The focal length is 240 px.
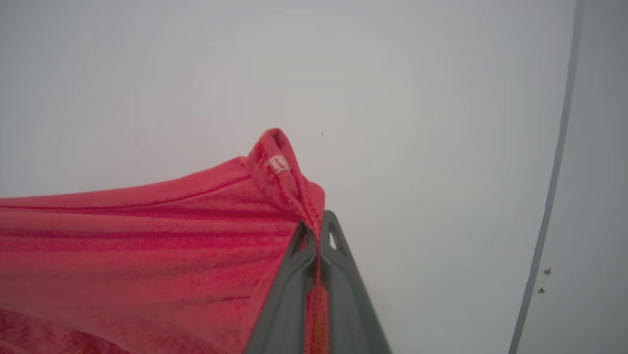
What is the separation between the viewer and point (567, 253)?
337 millimetres

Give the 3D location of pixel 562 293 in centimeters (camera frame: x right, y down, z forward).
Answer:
(38.6, 18.0, 35.4)

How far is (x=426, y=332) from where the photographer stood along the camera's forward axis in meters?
0.320

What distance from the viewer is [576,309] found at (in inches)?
14.31

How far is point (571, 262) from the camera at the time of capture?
0.339 m

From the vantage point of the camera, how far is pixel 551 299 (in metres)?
0.357

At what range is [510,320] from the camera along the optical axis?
12.30 inches

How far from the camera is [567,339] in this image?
38.1 centimetres

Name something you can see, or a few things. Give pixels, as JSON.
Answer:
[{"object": "thin grey strip", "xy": [550, 197]}]

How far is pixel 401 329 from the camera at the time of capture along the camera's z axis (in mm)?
319
